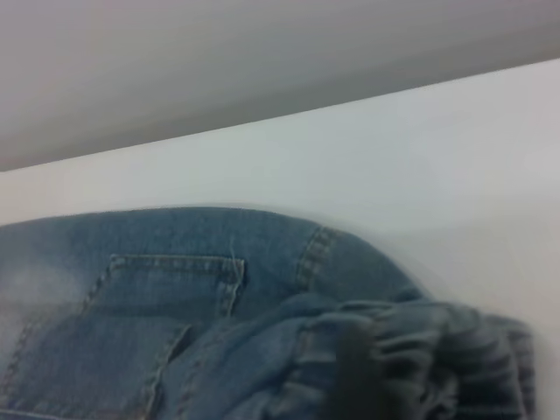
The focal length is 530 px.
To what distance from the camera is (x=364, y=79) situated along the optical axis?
1.210 feet

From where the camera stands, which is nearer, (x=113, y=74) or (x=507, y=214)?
(x=507, y=214)

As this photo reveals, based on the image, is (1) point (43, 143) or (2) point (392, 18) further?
(1) point (43, 143)

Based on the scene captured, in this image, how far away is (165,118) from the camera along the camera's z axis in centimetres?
44.1

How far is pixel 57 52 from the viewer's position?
1.242 feet

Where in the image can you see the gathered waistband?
(438, 349)

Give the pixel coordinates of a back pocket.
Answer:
[167,281]

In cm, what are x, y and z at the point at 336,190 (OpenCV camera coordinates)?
(2.9, -1.2, 25.9)

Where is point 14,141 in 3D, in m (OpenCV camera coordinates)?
(-0.246, -0.069, 0.507)

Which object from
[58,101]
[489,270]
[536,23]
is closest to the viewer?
[489,270]

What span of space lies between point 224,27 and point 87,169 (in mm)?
140

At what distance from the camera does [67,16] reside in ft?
1.129

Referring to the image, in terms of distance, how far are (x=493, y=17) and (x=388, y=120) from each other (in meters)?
0.116

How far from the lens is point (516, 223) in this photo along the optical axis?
0.680 feet

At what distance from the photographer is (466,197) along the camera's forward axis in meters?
0.222

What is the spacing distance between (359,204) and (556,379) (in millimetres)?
107

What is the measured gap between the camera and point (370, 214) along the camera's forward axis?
0.797ft

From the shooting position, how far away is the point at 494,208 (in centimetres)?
21.4

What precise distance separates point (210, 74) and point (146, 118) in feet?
0.289
